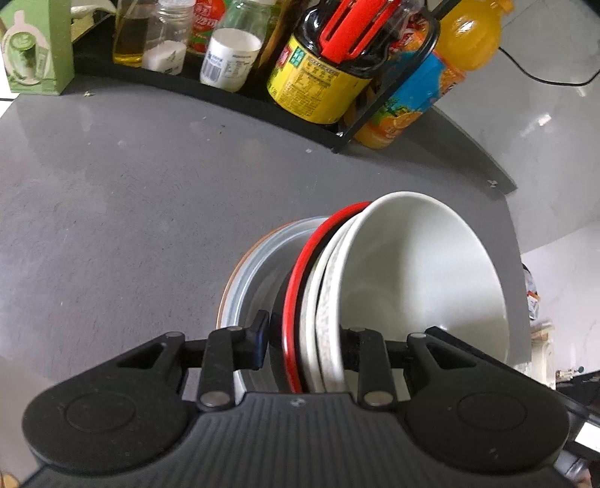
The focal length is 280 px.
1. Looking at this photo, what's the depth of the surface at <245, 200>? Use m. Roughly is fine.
0.26 m
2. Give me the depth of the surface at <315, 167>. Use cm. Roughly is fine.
31 cm
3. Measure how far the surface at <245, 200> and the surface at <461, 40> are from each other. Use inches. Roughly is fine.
11 in
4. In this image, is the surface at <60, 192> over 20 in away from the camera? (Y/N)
N
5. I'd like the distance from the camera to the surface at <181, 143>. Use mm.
247 mm
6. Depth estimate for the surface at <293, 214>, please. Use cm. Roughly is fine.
28 cm
